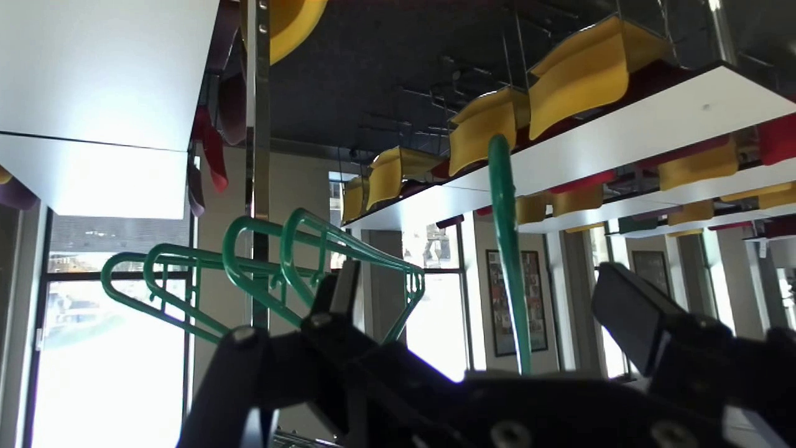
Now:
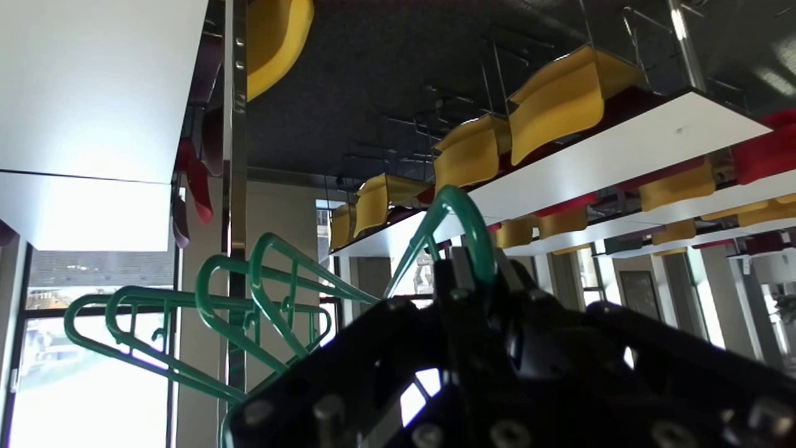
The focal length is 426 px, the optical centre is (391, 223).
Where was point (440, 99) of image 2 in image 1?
[458, 71]
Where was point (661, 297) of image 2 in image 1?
[673, 278]
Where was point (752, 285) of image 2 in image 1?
[767, 269]
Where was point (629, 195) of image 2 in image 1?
[647, 173]
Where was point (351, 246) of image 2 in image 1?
[363, 218]
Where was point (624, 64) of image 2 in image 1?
[652, 36]
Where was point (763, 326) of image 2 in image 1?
[775, 311]
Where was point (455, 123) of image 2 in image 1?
[472, 96]
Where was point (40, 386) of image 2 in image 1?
[62, 346]
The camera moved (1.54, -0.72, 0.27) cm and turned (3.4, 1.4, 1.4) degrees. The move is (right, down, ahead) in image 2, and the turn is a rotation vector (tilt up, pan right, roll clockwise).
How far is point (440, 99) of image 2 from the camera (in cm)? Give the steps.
Match in image 1: (458, 71)
Lens distortion: small
With the camera's turn undone = (458, 71) rotated by (-3.4, -1.4, -1.4) degrees = (443, 98)
Disparity in x = 443 - 440 = 3 px, too small to triangulate
Depth by eye ≈ 273.3 cm
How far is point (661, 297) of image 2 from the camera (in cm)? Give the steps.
Match in image 1: (673, 278)
Lens distortion: small
With the camera's turn undone = (673, 278) rotated by (-3.4, -1.4, -1.4) degrees = (662, 296)
Disparity in x = 662 - 661 = 1 px, too small to triangulate
Depth by eye ≈ 624.7 cm
